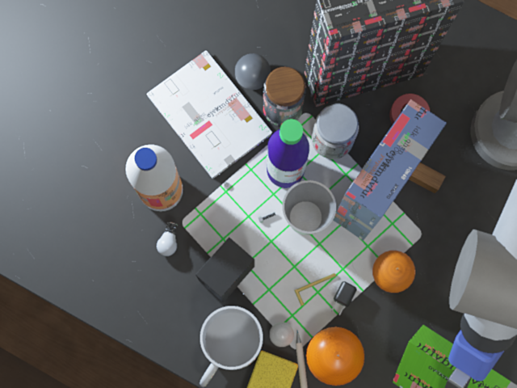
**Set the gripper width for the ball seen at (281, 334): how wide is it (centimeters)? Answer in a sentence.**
The width of the ball seen at (281, 334) is 3 centimetres.

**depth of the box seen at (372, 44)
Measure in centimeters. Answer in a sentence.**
The camera is separated from the box seen at (372, 44) by 122 centimetres.

